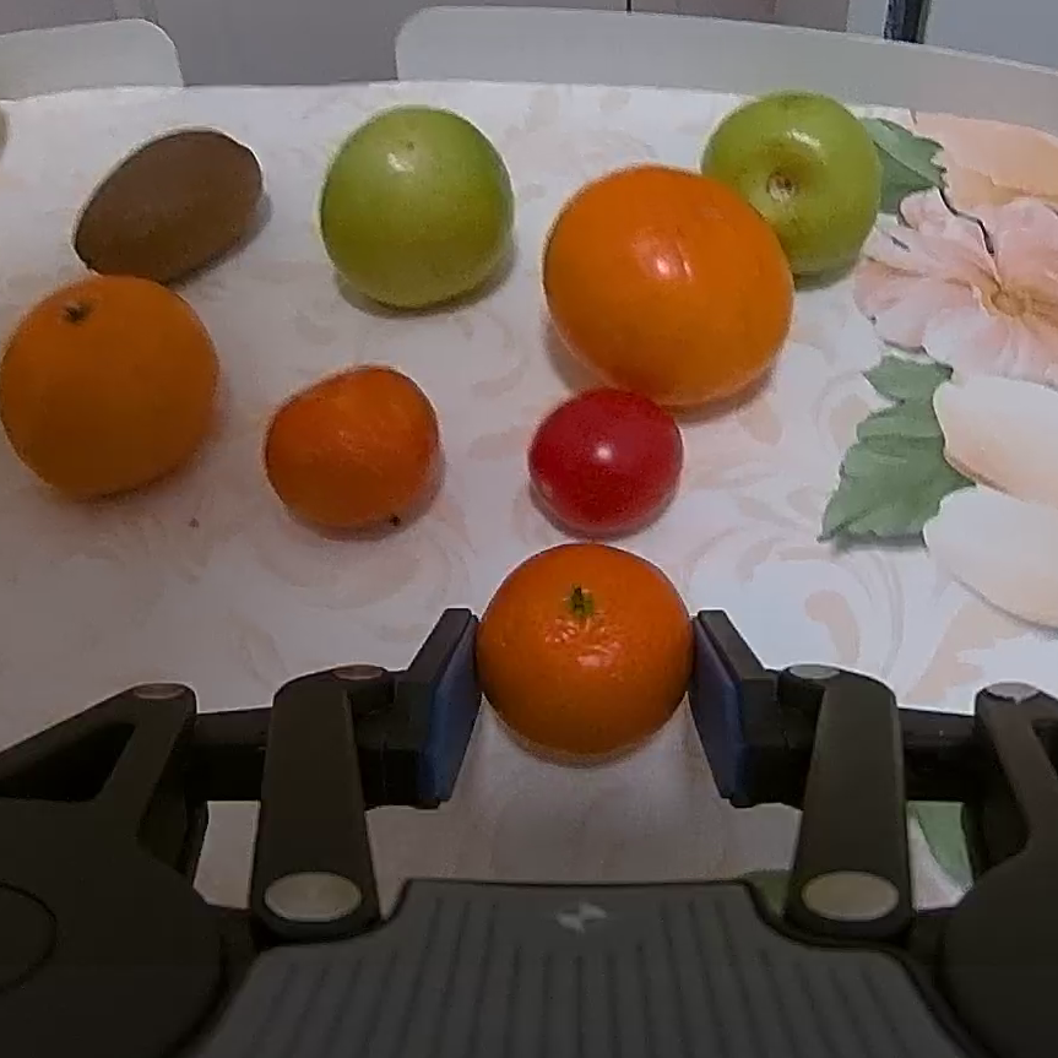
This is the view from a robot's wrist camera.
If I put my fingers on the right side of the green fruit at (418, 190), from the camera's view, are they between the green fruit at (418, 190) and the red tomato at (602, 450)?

Yes

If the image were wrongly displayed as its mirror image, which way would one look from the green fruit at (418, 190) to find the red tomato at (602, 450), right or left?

Left

